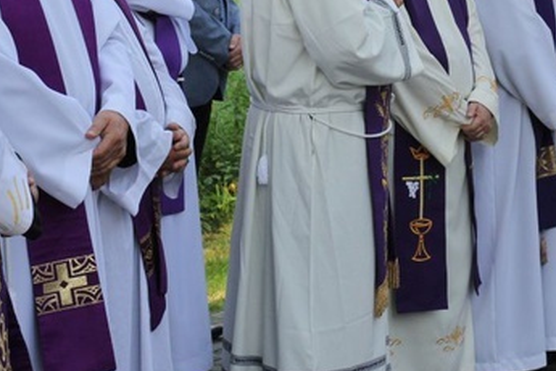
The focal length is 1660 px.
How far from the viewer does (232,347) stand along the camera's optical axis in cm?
603

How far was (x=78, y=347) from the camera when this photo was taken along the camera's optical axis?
4552mm

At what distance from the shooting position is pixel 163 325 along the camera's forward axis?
5.55 metres

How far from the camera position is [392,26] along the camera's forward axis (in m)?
5.84

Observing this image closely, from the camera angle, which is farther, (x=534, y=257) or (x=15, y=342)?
(x=534, y=257)

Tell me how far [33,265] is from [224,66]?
2.90m

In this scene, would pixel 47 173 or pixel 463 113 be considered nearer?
pixel 47 173

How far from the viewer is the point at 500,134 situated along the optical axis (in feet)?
22.4

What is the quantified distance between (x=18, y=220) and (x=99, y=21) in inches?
43.1

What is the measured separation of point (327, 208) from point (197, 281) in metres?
1.07

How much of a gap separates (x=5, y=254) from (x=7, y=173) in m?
0.50

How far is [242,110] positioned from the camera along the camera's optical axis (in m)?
11.9

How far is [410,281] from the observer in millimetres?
6377

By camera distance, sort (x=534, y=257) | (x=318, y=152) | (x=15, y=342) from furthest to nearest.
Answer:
(x=534, y=257), (x=318, y=152), (x=15, y=342)

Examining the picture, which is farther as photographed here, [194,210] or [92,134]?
[194,210]

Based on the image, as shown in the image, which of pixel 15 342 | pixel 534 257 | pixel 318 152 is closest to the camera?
pixel 15 342

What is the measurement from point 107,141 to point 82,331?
0.53 metres

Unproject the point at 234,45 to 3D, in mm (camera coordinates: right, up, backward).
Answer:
(-191, 612, -7279)

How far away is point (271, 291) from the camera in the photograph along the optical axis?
5893 millimetres

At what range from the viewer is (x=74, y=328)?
4.56 meters

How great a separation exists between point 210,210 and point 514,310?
418 cm

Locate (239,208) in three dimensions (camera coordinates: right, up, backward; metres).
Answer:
(-0.14, -0.08, -6.07)

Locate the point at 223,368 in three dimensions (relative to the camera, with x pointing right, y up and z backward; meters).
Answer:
(-0.20, -0.66, -6.09)
